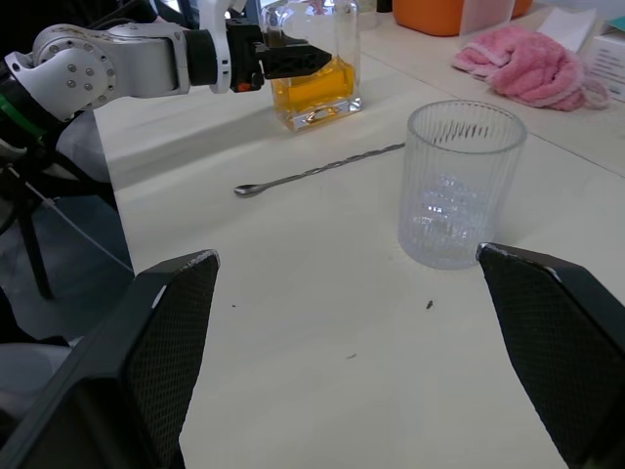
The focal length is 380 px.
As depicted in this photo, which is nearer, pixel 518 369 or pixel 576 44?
pixel 518 369

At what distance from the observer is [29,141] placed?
30.5 centimetres

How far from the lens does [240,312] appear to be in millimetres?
246

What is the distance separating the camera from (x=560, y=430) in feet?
0.235

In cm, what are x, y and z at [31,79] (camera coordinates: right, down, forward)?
(-21.0, -11.3, 28.0)

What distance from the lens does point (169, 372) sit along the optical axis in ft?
0.228

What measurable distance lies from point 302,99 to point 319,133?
40 mm

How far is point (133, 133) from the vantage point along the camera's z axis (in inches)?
17.39

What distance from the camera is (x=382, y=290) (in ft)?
0.831

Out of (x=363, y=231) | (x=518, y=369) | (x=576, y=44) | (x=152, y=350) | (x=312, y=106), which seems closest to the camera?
(x=152, y=350)

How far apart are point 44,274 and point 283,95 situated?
1302 mm

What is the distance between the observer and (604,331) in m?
0.061

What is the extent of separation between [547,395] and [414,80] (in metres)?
0.485

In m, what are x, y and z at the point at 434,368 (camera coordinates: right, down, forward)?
(0.066, 0.076, 0.209)

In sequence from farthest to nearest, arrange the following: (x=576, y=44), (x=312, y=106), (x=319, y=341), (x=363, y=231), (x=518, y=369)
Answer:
(x=576, y=44) > (x=312, y=106) > (x=363, y=231) > (x=319, y=341) > (x=518, y=369)

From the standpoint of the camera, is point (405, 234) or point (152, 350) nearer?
point (152, 350)

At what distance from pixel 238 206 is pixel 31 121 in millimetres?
171

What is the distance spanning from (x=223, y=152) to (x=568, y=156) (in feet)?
1.093

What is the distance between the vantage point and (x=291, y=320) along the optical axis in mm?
240

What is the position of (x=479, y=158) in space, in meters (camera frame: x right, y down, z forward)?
(0.090, -0.039, 0.207)

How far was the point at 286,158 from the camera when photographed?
1.240ft

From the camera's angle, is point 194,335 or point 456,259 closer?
point 194,335

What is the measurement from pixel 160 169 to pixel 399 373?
0.297m
